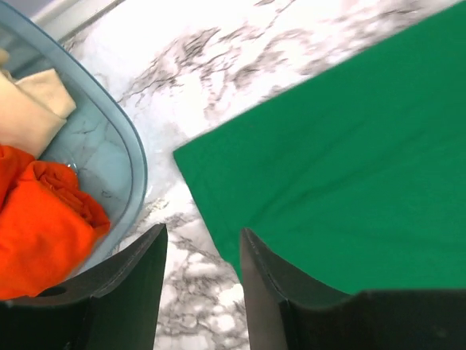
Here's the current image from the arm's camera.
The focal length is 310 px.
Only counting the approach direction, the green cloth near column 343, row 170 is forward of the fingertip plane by 13.3 centimeters.
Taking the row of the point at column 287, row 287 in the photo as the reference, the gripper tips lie above it.
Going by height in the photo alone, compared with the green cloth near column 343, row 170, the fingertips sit lower.
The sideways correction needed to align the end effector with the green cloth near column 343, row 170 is 13.4 centimeters to the right.
